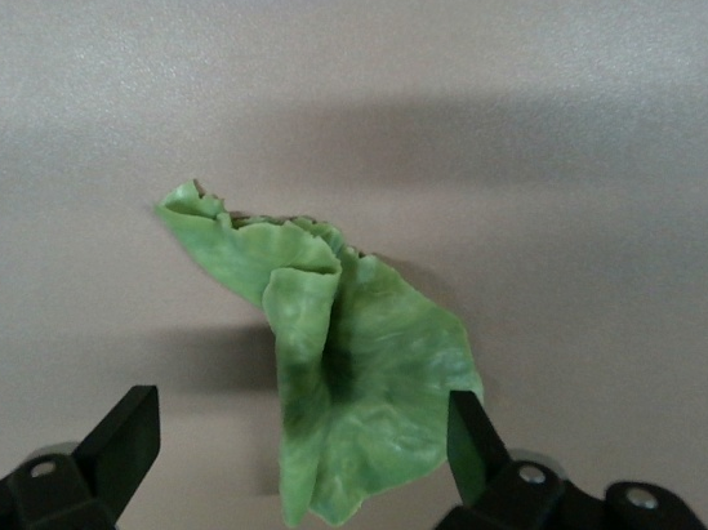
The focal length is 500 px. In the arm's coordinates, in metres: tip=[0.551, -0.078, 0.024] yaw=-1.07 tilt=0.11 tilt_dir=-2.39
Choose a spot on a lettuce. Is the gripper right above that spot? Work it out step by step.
Lettuce: pixel (338, 370)
Going straight down, the gripper lands at: (305, 393)
Offset right in the image ~ 0.012 m
Offset up in the image ~ 0.001 m
Image right, in the arm's axes = (cos(yaw), sin(yaw)) = (cos(-1.07), sin(-1.07)) = (0.480, -0.877)
Image up, in the arm's axes = (-sin(yaw), cos(yaw)) = (0.877, 0.480)
Move = offset right * image right + offset up * image up = 0.012 * (0.480, -0.877) + 0.001 * (0.877, 0.480) = (0.007, -0.010) m
Goal = tip + move = (0.551, -0.078) + (0.007, -0.010) = (0.558, -0.088) m
Length of the move = sqrt(0.007**2 + (-0.010)**2) = 0.012 m
Lined up (within 0.02 m)? 0.012 < 0.02, so yes
